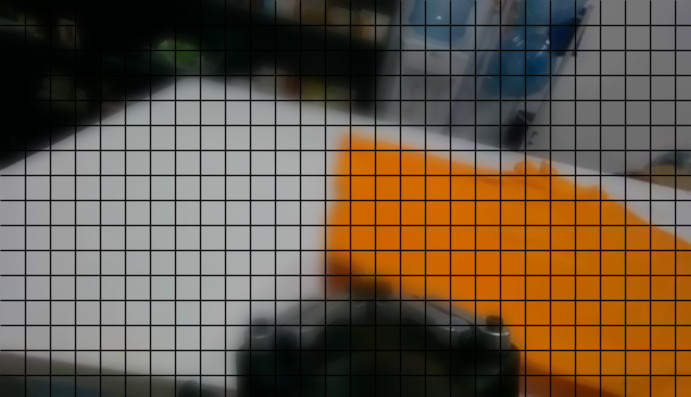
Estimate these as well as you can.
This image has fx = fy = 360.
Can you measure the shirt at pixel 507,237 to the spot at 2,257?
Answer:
About 49 centimeters
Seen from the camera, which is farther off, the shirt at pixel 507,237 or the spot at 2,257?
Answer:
The shirt at pixel 507,237
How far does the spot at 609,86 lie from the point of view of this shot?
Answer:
About 195 centimeters
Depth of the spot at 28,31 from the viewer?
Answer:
About 177 centimeters
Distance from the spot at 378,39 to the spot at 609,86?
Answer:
About 135 centimeters
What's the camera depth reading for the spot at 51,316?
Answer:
About 23 centimeters
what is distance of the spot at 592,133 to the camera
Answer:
About 208 centimeters
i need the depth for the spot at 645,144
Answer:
About 210 centimeters
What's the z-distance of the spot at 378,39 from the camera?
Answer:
About 165 centimeters
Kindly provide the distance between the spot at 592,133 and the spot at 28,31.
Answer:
About 310 centimeters
